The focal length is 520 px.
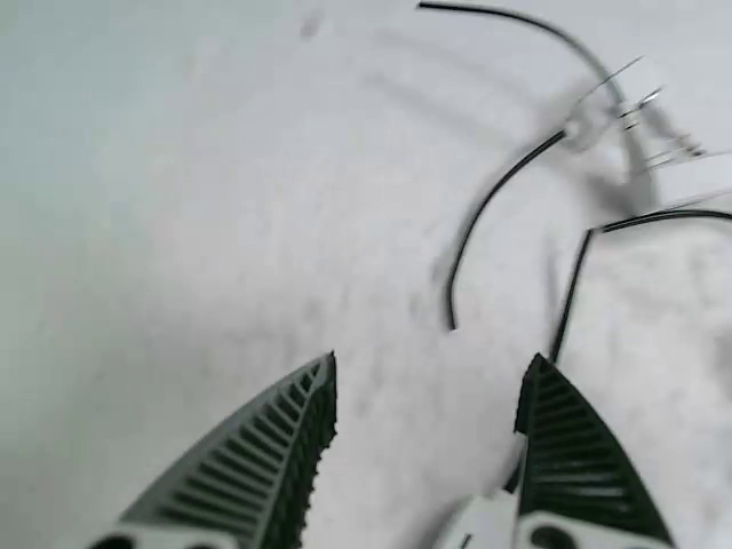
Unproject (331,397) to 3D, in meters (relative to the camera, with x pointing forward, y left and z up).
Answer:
(0.119, 0.008, -0.028)

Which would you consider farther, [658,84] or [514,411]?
[658,84]

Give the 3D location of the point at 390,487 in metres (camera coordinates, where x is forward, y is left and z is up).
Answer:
(0.230, -0.010, -0.094)

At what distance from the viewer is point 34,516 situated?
23.2cm

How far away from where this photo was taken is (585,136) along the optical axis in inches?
11.10

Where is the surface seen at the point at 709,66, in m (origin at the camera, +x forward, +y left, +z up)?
(0.309, -0.205, 0.125)

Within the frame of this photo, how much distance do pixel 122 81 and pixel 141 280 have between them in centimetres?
14.5

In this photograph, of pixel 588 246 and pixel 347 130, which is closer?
pixel 588 246

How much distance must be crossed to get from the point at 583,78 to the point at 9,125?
356 millimetres

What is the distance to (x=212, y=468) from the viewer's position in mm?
88

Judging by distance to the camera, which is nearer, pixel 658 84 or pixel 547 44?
pixel 658 84

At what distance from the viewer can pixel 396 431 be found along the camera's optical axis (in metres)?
0.239

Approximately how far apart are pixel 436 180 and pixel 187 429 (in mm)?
183

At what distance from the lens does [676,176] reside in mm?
249

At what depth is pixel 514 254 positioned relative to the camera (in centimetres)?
27.0

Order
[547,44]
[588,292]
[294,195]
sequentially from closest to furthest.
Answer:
[588,292] < [294,195] < [547,44]

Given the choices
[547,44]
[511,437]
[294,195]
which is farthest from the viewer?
[547,44]

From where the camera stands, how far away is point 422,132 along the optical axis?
0.303 meters

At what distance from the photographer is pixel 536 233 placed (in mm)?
274

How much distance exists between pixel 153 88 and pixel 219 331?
6.78 inches

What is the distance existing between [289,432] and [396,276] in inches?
6.81

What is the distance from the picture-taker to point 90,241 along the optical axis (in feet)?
0.943

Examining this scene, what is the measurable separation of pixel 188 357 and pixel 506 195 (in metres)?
0.188
